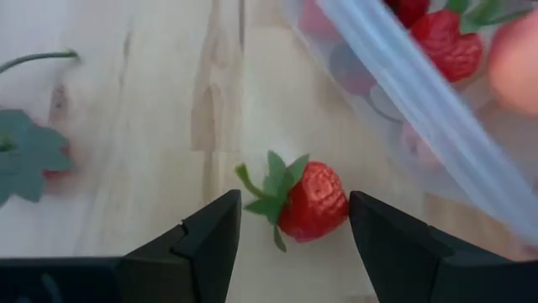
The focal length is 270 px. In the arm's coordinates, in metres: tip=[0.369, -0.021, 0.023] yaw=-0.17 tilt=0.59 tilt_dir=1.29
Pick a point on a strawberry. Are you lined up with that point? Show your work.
Strawberry: at (313, 202)
Going straight down, the gripper lands at: (296, 202)
Error right in the picture ≈ 0.004 m
Error up in the picture ≈ -0.001 m
Picture right, in the arm's axes = (cos(yaw), sin(yaw)) = (cos(-0.17), sin(-0.17)) = (0.986, -0.169)
Picture up, in the arm's axes = (-sin(yaw), cos(yaw)) = (0.169, 0.986)
Move = error right · picture right + error up · picture up = 0.004 · (0.986, -0.169) + (-0.001) · (0.169, 0.986) = (0.004, -0.002) m
Target = tip + move = (0.369, -0.021) + (0.004, -0.002) = (0.373, -0.023) m
Length of the move = √(0.004² + (-0.002)²) = 0.004 m
Lined up (within 0.02 m)? 0.004 < 0.02, so yes
